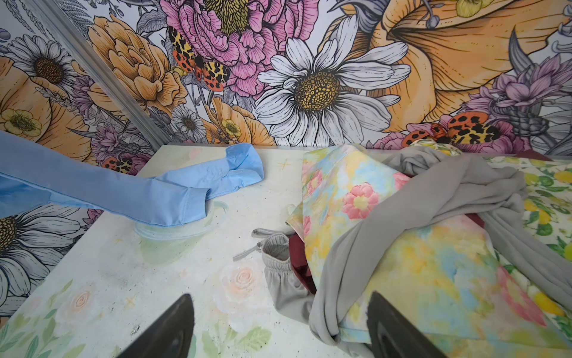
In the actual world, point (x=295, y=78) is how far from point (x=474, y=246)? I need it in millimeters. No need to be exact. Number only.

389

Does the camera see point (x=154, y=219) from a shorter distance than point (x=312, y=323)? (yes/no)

No.

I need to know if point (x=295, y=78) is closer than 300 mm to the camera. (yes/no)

No.

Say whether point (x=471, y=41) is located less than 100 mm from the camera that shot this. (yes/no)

No.

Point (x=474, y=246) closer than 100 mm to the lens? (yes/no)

No.

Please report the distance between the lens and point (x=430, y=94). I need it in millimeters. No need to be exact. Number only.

356

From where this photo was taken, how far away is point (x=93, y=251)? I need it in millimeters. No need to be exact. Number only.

521

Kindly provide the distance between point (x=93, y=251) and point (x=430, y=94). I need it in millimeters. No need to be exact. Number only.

834

